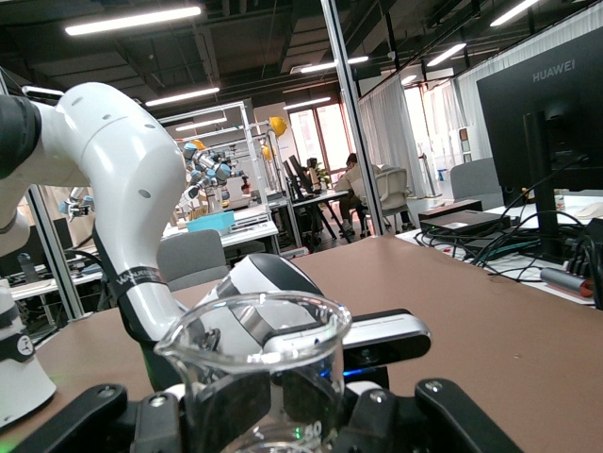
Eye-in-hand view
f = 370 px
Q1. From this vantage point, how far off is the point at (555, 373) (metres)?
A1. 0.449

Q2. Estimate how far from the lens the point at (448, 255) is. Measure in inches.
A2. 40.5

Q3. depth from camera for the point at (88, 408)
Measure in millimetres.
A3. 94

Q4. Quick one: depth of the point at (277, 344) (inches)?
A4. 5.2

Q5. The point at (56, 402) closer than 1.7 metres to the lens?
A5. yep

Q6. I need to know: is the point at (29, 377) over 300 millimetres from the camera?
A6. yep

